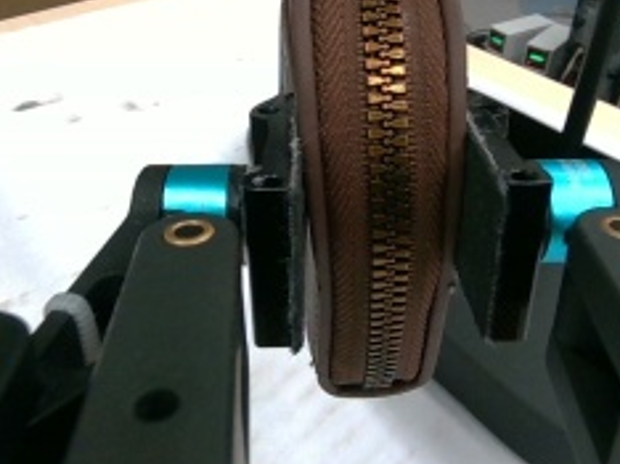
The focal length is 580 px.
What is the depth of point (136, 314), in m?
0.06
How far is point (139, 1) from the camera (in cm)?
55.9
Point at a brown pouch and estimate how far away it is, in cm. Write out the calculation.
Position in the image: (372, 46)
Opposite edges: (300, 146), (462, 141)
Span in the image = √((462 - 300)² + (146 - 141)²) = 162 px
True span ≈ 2.7 cm
Depth = focal length · true span / span in the image = 580 · 2.7 / 162 = 9.7 cm
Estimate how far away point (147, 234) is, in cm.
7.4
